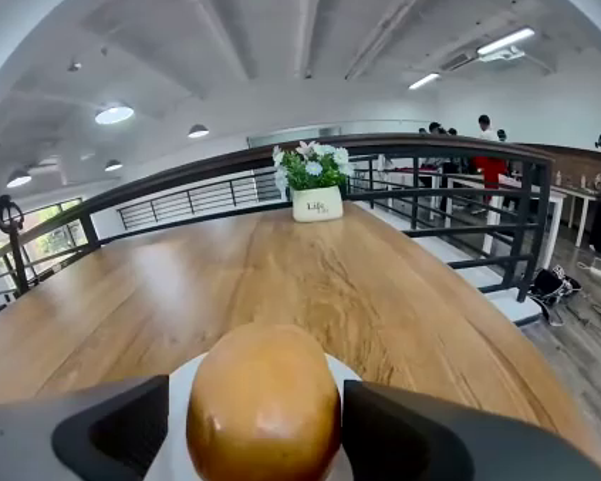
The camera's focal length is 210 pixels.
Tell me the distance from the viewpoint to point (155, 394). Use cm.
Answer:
5.0 centimetres
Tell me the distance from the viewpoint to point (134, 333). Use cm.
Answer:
17.6 centimetres
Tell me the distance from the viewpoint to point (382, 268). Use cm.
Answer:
28.5 centimetres
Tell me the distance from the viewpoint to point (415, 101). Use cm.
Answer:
497.9 centimetres
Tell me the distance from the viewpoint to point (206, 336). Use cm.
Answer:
17.6 centimetres
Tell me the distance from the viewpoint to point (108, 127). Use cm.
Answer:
415.0 centimetres
